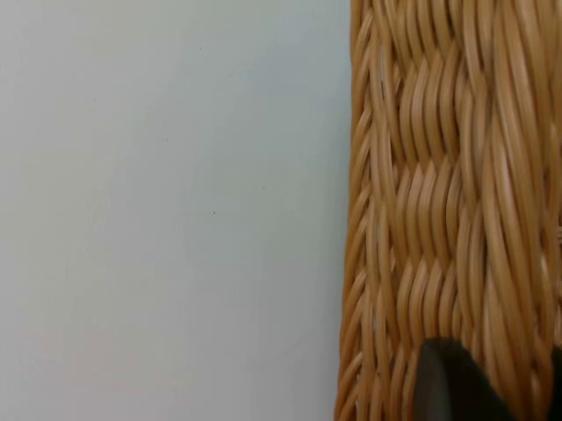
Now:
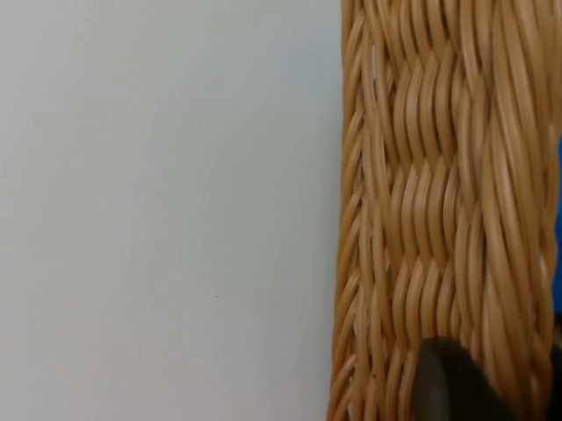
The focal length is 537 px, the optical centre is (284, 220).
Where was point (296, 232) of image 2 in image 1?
[291, 161]
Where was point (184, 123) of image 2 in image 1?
[187, 49]
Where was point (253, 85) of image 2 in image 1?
[252, 20]
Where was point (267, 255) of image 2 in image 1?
[263, 179]
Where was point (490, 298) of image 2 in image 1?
moved
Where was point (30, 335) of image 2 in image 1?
[44, 229]
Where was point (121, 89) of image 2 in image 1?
[129, 13]
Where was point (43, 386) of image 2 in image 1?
[56, 276]
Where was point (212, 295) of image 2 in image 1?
[211, 210]
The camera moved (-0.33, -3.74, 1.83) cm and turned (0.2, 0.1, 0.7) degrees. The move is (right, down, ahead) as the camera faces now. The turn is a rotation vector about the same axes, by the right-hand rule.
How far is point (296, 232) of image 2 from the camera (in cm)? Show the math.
Same point in image 1: (291, 161)
Lens distortion: small
Corrected for the turn = (291, 161) rotated by (-0.2, -0.1, -0.7) degrees = (289, 163)
Shift in y = 163 - 232 = -69 px
Pixels from centre = 163 - 220 = -57 px
Depth = (focal length * move down - pixels from centre * move ahead) / shift = (537 * (-3.74) - (-57) * 1.83) / (-69) = (-2008.38 - (-104.31)) / (-69) = -1904.07 / (-69) = 27.6 cm
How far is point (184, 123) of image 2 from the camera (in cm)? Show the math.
Same point in image 1: (187, 49)
Lens distortion: small
Corrected for the turn = (187, 49) rotated by (-0.2, -0.1, -0.7) degrees = (184, 52)
Shift in y = 52 - 123 = -71 px
Pixels from centre = 52 - 220 = -168 px
Depth = (focal length * move down - pixels from centre * move ahead) / shift = (537 * (-3.74) - (-168) * 1.83) / (-71) = (-2008.38 - (-307.44)) / (-71) = -1700.94 / (-71) = 24.0 cm
